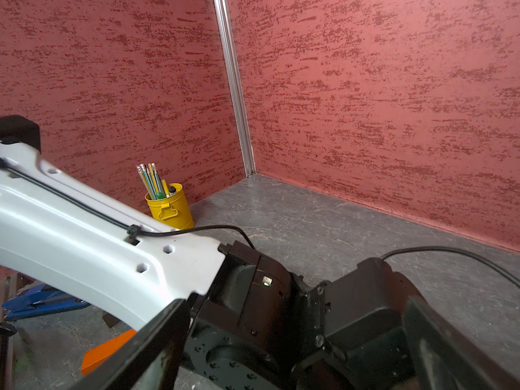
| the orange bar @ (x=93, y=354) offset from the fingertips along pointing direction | 13.6 cm. |
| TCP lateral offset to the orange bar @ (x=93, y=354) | Left by 31.0 cm. |
